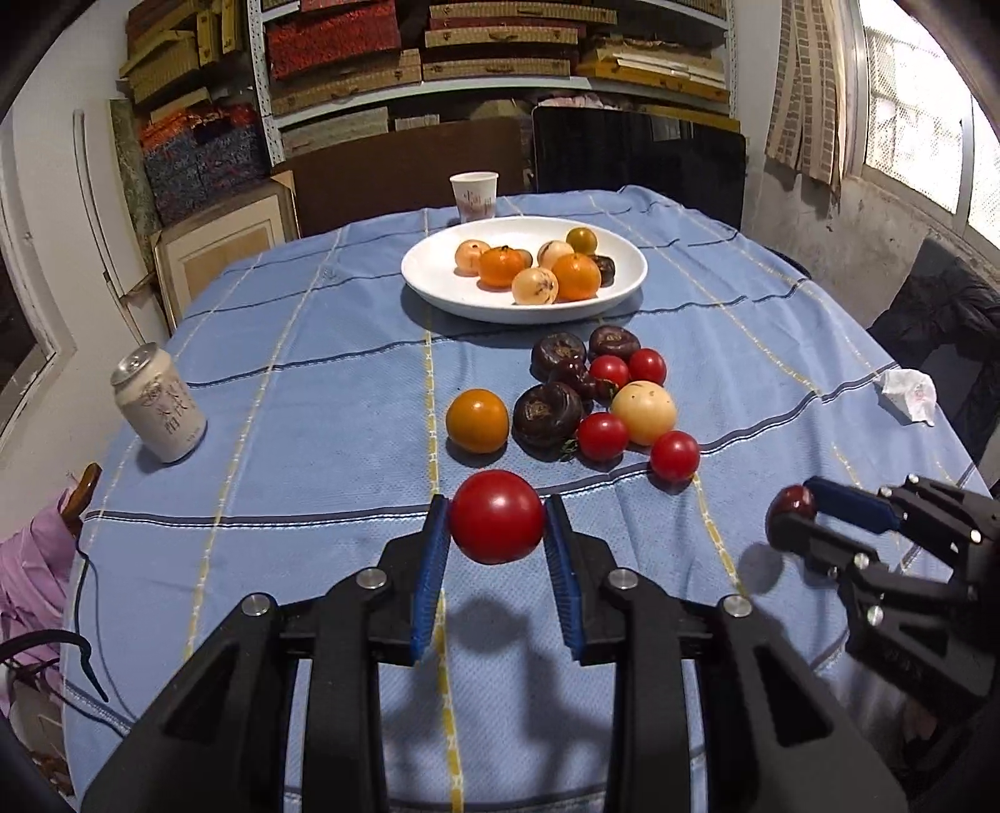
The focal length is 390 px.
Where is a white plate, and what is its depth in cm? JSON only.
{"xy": [429, 264], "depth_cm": 39.8}
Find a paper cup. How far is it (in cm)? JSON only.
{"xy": [474, 187], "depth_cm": 48.5}
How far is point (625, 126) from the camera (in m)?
1.04
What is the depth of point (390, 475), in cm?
22.8
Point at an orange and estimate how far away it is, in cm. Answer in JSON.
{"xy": [578, 275], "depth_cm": 32.3}
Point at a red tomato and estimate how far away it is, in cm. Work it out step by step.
Position in the image: (498, 515)
Edge pixels: (449, 522), (543, 510)
Size in the image = sqrt((543 - 449)^2 + (522 - 510)^2) = 95 px
Real size: about 2.8 cm
Depth = focal length * real size / size in the image = 390 * 2.8 / 95 = 11.5 cm
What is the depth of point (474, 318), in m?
0.31
